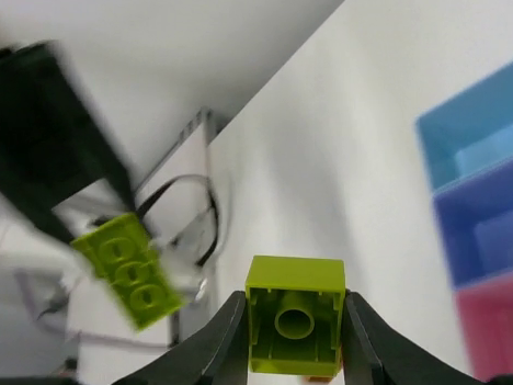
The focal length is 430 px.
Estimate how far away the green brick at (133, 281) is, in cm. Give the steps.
True size ≈ 6.3 cm
Edges: (101, 225), (156, 320)
Size in pixels = √((156 - 101)² + (320 - 225)²) = 110 px
Depth = focal length · true size / size in pixels = 430 · 6.3 / 110 = 24.6 cm
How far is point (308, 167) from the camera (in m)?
0.55
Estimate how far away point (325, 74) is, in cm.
58.3
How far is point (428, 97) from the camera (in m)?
0.44
